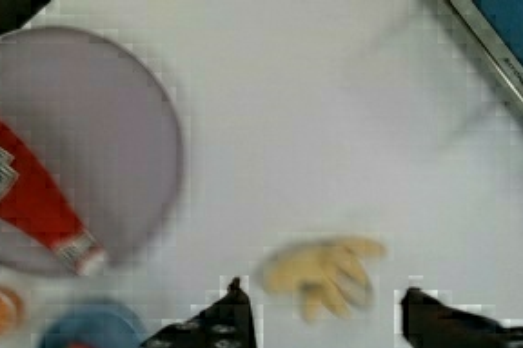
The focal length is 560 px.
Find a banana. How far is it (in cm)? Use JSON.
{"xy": [322, 272], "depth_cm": 58.9}
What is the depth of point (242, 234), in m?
0.591
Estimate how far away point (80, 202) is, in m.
0.583
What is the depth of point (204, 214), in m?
0.592
